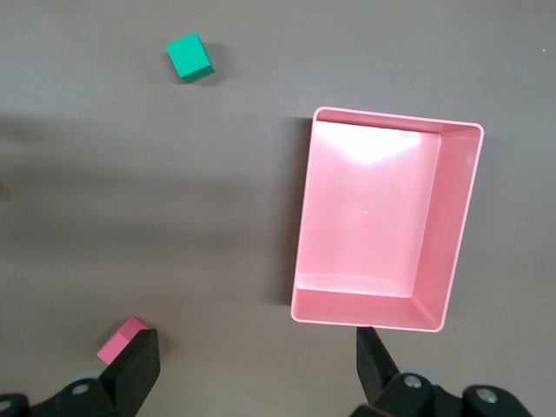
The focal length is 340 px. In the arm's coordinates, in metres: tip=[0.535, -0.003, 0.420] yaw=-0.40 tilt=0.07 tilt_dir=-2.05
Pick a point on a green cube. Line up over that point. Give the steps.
Green cube: pixel (189, 58)
Going straight down, the gripper lands at: (272, 199)
Error right in the picture ≈ -0.115 m
Error up in the picture ≈ 0.218 m
Picture right, in the arm's axes = (cos(yaw), sin(yaw)) = (cos(-0.40), sin(-0.40)) = (0.921, -0.389)
Picture up, in the arm's axes = (-sin(yaw), cos(yaw)) = (0.389, 0.921)
Move = error right × picture right + error up × picture up = -0.115 × (0.921, -0.389) + 0.218 × (0.389, 0.921) = (-0.021, 0.246) m
Goal = tip + move = (0.535, -0.003) + (-0.021, 0.246) = (0.514, 0.243) m
Length of the move = √((-0.021)² + 0.246²) = 0.247 m
Lined up before the move (within 0.02 m)? 0.247 ≥ 0.02, so no
